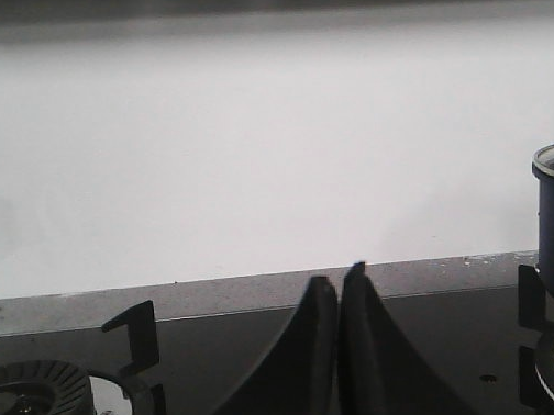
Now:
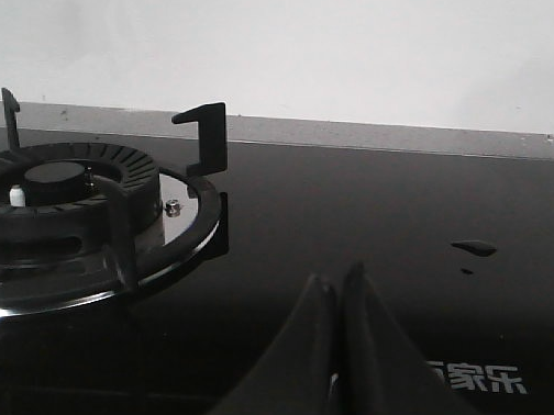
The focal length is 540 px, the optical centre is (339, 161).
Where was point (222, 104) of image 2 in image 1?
[149, 302]
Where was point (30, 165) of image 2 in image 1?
out of view
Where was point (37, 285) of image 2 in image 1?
out of view
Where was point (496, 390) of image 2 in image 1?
out of view
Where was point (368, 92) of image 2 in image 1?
[296, 243]
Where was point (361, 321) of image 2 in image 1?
on the gripper
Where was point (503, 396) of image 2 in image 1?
out of view
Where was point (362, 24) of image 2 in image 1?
[281, 184]
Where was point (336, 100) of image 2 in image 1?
[268, 254]
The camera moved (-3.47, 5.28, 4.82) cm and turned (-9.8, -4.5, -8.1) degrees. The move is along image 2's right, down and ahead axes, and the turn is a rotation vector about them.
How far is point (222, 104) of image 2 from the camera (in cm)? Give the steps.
Match in image 1: (149, 302)
Lens distortion: small
Corrected for the turn = (149, 302) rotated by (9.8, 4.5, 8.1) degrees = (189, 181)
Parallax in y = 181 - 104 = 77 px
Pixels from centre = 181 - 161 = 20 px
Depth = (focal length × move down - pixels from centre × move ahead) / parallax = (540 × 5.28 - 20 × 4.82) / 77 = (2851.2 - 96.4) / 77 = 2754.8 / 77 = 35.8 cm
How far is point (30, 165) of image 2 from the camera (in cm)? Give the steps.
Match in image 1: out of view, so can't triangulate
Depth ≈ 32.3 cm
